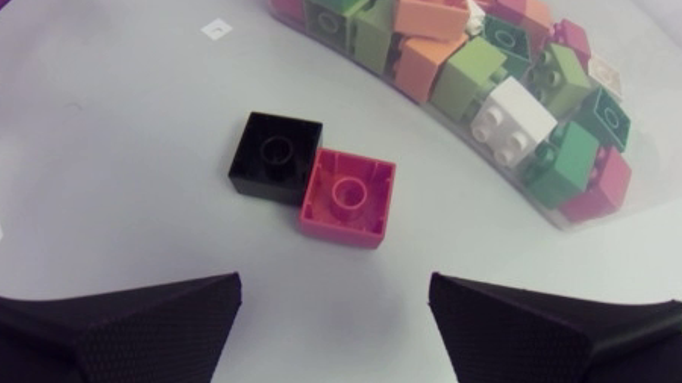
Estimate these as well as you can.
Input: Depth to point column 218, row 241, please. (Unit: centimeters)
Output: Somewhere near 14.2 cm.
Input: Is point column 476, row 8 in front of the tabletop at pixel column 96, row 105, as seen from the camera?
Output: yes
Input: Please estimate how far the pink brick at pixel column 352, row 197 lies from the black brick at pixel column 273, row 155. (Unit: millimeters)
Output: approx 38 mm
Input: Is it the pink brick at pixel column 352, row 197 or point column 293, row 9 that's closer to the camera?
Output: That would be the pink brick at pixel column 352, row 197.
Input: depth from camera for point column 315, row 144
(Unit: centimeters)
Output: 13.6 cm from the camera.
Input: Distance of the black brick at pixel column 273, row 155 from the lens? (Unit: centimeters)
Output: Looks like 14.3 cm.
